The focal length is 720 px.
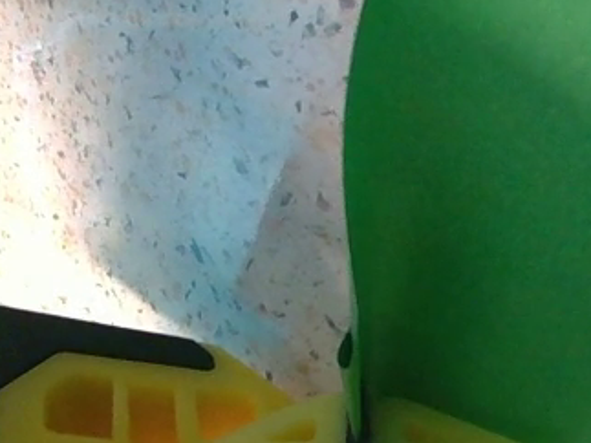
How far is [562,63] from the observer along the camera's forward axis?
6.6cm

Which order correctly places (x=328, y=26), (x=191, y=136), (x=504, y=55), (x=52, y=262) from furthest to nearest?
(x=52, y=262), (x=191, y=136), (x=328, y=26), (x=504, y=55)

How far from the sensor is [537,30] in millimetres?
66

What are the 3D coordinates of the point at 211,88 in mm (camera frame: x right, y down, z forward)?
(-15, -25, 132)

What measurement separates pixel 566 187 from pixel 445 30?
0.066 ft

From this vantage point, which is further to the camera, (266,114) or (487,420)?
(266,114)

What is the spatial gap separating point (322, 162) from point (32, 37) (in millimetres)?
105

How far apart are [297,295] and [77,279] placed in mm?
92

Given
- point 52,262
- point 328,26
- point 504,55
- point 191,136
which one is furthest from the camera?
point 52,262

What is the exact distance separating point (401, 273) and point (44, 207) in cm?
14.8

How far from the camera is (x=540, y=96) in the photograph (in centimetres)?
6.8

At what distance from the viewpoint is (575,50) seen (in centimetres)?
6.5

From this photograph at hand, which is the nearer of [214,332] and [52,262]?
[214,332]

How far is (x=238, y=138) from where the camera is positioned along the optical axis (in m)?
0.130

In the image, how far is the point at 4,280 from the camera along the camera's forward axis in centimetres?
24.6

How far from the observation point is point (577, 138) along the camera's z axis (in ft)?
0.222

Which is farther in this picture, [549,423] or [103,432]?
[103,432]

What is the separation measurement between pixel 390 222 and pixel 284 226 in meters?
0.048

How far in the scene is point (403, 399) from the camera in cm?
8.8

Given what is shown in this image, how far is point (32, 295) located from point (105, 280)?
0.054m

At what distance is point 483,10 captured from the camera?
0.224ft

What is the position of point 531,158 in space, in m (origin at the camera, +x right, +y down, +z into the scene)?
(0.024, -0.006, 0.071)

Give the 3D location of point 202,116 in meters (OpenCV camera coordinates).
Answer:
(-0.017, -0.020, 0.136)
